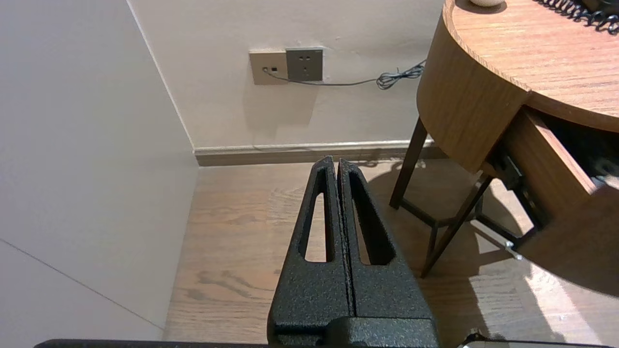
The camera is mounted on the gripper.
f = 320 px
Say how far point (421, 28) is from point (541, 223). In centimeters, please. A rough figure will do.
About 51 cm.
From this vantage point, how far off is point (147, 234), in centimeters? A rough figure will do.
About 67 cm.
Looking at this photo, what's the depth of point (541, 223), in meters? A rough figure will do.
About 0.38 m.
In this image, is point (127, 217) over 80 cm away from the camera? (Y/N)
N.
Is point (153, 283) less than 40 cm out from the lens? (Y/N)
N.
